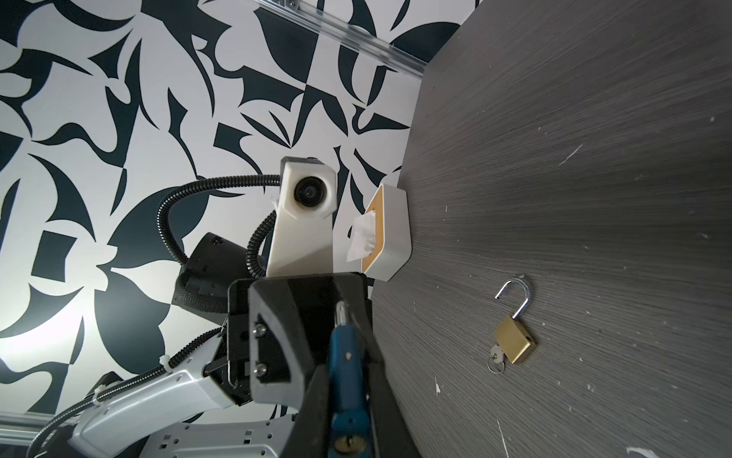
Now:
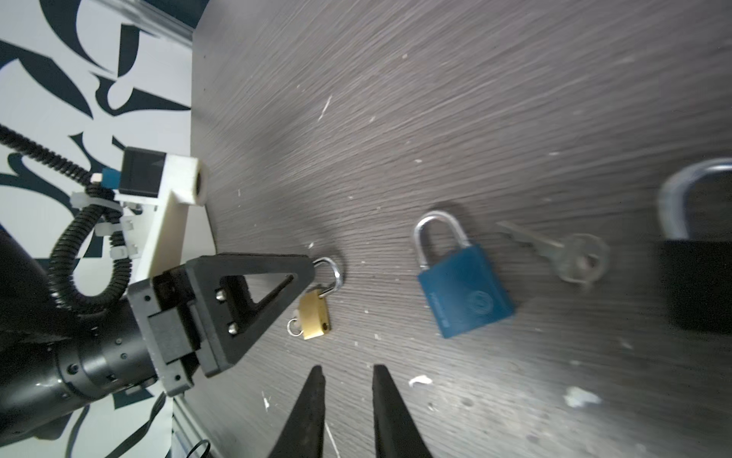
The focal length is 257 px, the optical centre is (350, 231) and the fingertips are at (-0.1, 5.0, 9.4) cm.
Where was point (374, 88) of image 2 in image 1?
[650, 146]
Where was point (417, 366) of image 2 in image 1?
[643, 439]
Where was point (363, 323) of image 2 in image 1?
[573, 368]
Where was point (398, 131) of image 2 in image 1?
[678, 197]
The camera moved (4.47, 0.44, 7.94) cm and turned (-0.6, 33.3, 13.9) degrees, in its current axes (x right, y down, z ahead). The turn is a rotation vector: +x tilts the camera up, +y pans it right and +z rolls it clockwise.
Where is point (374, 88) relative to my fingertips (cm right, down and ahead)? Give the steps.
Same point in image 1: (650, 146)
Lens distortion: small, but non-square pixels can throw off triangulation
Estimated depth: about 19.3 cm
Right of the camera: about 1.8 cm
Down from the camera: about -10.1 cm
Offset = (right, down, depth) - fingertips = (1.8, -10.1, 19.3) - (-0.1, 5.0, 9.4) = (1.9, -15.1, 9.9) cm
Is that point where the fingertips would close? no
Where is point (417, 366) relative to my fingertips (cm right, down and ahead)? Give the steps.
Same point in image 1: (643, 439)
Lens distortion: small, but non-square pixels can throw off triangulation
Estimated depth: about 15.8 cm
Right of the camera: about 4.2 cm
Down from the camera: about 7.8 cm
Offset = (right, down, depth) - fingertips = (4.2, 7.8, 15.8) - (-0.1, 5.0, 9.4) = (4.3, 2.8, 6.4) cm
Is that point where the fingertips would close? no
